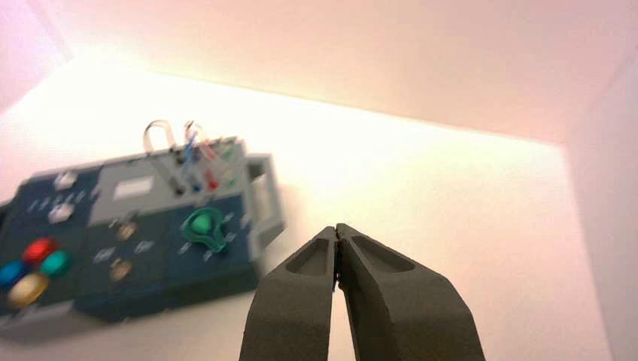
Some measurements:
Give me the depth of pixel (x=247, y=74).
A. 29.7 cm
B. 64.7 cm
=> B
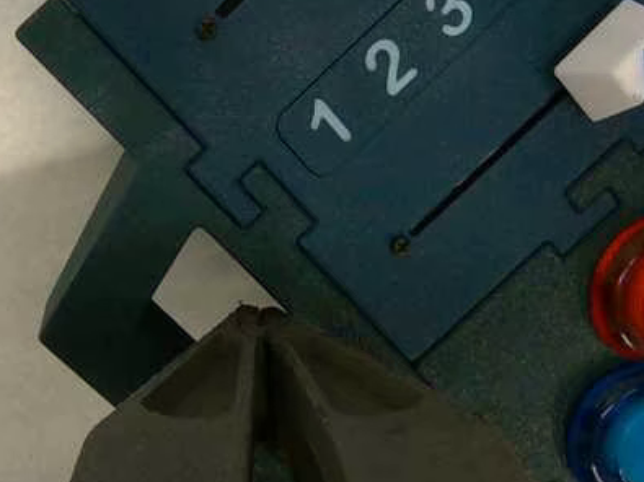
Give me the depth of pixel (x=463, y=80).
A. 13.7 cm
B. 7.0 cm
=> A
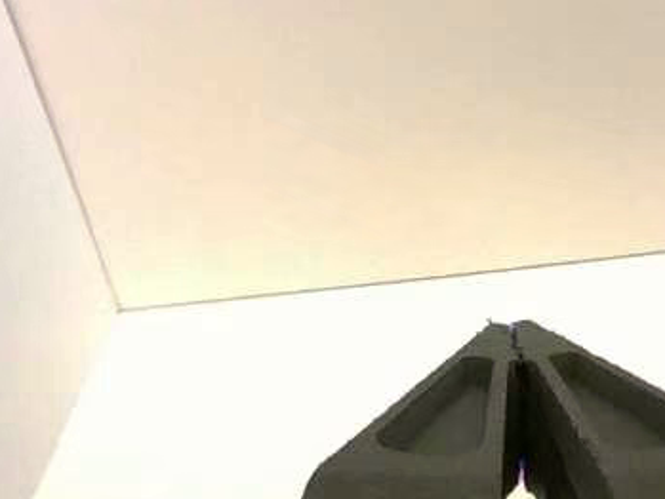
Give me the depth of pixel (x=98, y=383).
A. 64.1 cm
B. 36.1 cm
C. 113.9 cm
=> A
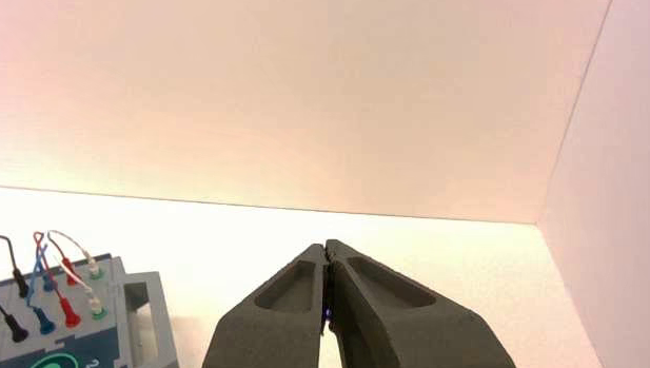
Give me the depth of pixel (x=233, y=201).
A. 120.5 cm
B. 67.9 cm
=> B
